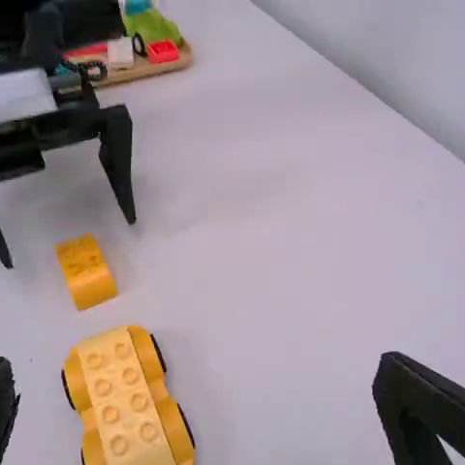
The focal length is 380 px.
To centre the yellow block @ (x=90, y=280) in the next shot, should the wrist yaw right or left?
left

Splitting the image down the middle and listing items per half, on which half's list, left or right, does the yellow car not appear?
right

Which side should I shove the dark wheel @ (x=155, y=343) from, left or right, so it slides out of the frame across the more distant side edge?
left

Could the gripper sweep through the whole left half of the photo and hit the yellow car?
yes

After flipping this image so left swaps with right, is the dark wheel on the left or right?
right

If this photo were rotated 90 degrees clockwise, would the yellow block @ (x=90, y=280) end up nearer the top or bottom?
top

